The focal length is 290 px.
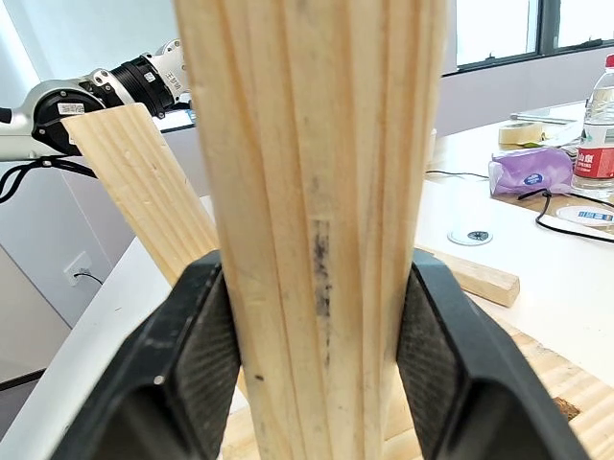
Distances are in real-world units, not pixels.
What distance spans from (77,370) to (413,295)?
41.5 centimetres

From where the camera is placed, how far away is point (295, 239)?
6.1 centimetres

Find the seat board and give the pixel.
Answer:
[567,379]

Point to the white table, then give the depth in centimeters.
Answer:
[575, 288], 29.7 centimeters

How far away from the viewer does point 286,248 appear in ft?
0.20

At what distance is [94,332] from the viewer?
1.278 ft

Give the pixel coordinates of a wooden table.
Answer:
(460, 149)

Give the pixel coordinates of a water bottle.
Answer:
(597, 126)

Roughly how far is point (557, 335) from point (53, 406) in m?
0.48

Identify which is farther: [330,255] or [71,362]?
[71,362]

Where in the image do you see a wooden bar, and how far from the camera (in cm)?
(476, 276), 31.4 cm

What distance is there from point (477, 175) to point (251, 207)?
770 millimetres

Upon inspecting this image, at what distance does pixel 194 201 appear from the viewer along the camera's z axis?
0.15 meters

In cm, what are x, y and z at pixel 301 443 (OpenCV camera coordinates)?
(-0.4, 6.1, 8.7)

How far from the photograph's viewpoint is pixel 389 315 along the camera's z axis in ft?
0.23

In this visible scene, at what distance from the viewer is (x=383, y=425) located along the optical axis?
0.09m

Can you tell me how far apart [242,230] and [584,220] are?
21.22 inches

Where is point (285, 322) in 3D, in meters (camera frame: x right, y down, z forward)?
(-0.007, 0.020, 0.069)

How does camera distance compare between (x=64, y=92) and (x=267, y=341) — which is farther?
(x=64, y=92)

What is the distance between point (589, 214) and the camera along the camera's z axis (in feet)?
1.42

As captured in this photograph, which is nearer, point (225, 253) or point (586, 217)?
point (225, 253)

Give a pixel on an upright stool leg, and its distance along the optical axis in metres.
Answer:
(317, 173), 0.056 metres

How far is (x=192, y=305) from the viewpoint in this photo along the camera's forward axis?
0.06m
